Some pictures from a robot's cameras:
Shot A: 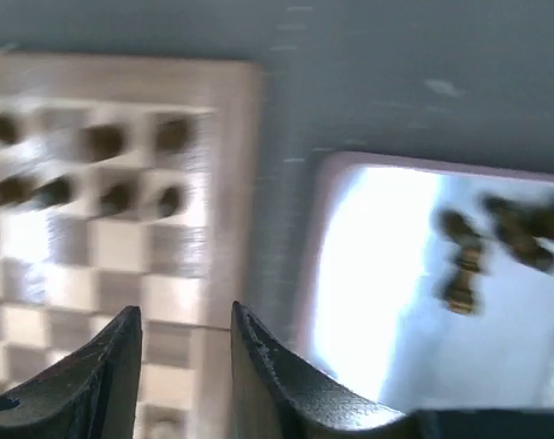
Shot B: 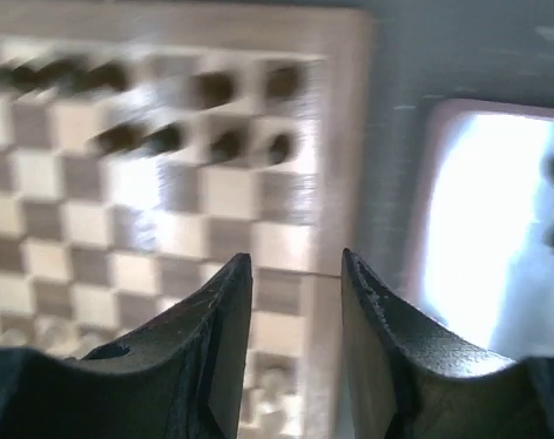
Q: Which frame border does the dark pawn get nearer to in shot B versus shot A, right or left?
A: right
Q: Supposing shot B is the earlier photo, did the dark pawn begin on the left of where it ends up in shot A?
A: no
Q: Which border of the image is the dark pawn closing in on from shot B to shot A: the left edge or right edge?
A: left edge
